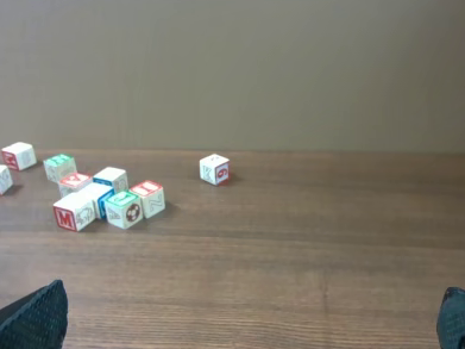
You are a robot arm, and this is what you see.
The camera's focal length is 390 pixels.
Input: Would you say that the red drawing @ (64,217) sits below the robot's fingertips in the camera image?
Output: no
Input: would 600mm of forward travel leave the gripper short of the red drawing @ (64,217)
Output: no
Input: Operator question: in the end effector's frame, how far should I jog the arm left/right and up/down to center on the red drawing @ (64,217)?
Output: left by 214mm and down by 162mm
